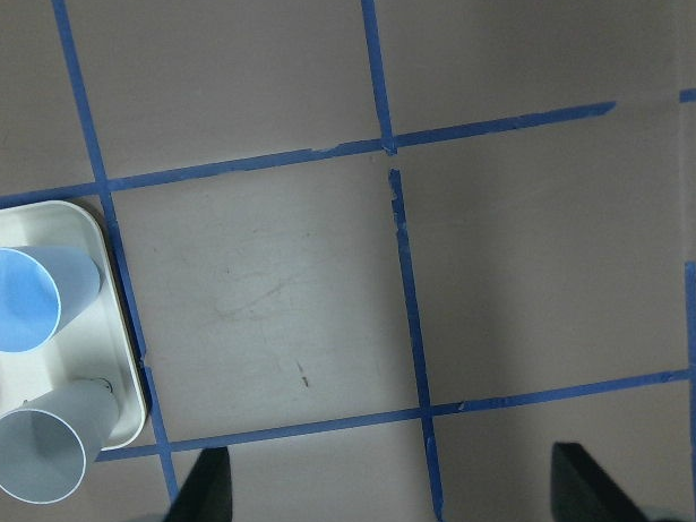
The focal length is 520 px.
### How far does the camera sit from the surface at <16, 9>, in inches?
~16.1 inches.

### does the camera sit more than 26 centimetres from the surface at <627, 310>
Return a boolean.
True

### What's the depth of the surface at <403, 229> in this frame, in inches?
~17.4 inches.

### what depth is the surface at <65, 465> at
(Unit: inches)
~16.8 inches.

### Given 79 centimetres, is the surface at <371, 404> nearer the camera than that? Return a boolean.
True

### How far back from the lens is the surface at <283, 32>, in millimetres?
~413 millimetres.

